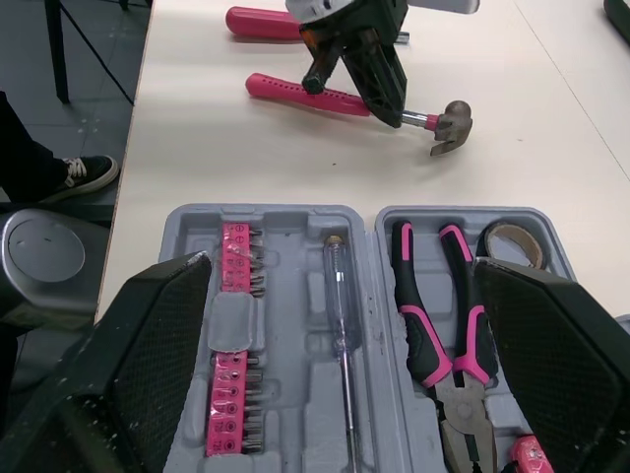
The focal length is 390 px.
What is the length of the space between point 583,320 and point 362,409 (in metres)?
0.138

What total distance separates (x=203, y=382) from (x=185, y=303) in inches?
4.63

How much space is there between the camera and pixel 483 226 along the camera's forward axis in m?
0.247

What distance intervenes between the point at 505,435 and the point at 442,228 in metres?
0.119

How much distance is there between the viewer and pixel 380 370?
0.622 feet

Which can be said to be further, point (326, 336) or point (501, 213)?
point (501, 213)

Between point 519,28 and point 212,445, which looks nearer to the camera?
point 212,445

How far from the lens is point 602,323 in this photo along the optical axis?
0.064 m

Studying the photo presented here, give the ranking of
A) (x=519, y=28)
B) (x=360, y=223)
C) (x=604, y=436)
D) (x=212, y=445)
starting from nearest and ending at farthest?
(x=604, y=436) < (x=212, y=445) < (x=360, y=223) < (x=519, y=28)

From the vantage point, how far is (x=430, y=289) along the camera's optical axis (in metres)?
0.228

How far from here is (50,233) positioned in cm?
29.7

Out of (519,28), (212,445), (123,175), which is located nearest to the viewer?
(212,445)

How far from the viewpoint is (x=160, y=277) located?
74mm

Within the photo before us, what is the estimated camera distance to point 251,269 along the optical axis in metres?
0.220

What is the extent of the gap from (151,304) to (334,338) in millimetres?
151

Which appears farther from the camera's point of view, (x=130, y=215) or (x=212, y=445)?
(x=130, y=215)

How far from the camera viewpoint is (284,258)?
0.232 m

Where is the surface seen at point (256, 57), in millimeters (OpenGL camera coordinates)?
(-53, 159, -339)

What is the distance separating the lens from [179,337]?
0.077 m

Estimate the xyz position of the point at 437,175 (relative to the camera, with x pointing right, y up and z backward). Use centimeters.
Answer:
(8.9, 4.6, -28.5)

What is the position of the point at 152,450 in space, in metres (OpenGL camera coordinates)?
(-0.028, -0.036, -0.065)

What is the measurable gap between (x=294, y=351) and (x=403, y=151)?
0.174m

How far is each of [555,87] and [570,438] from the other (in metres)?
0.385
